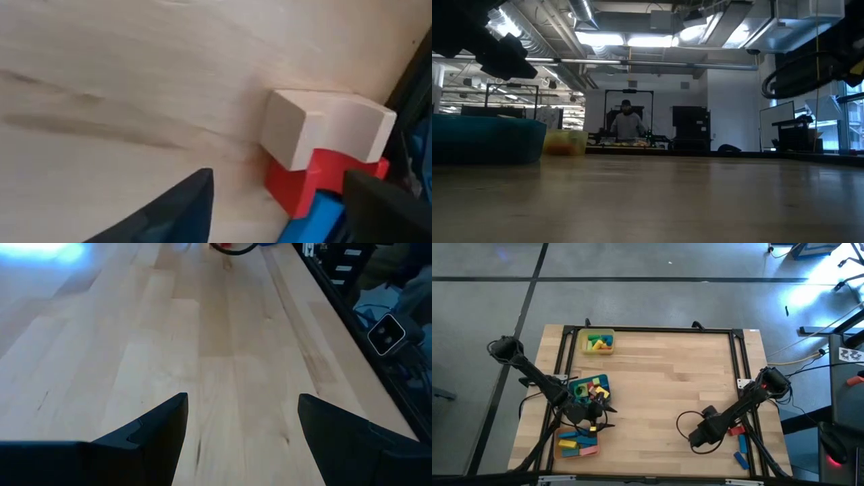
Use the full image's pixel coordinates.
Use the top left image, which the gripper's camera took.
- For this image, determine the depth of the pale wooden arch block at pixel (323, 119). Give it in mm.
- Roughly 147 mm.
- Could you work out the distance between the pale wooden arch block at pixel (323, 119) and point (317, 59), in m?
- I get 0.033 m.
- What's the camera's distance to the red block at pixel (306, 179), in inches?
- I'd estimate 6.3 in.
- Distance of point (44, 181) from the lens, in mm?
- Close to 140 mm.
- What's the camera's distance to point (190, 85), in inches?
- The camera is 5.6 in from point (190, 85).
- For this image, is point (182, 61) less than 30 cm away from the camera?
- Yes
